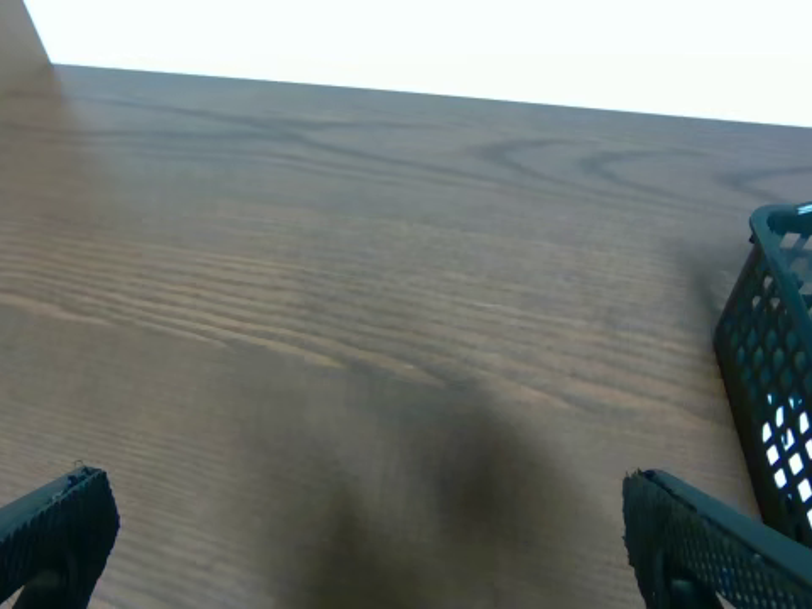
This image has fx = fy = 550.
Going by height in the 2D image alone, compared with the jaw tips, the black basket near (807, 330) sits higher.
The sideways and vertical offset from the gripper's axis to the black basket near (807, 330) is 19.5 cm right and 4.2 cm down.
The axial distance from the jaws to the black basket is 13.8 cm.
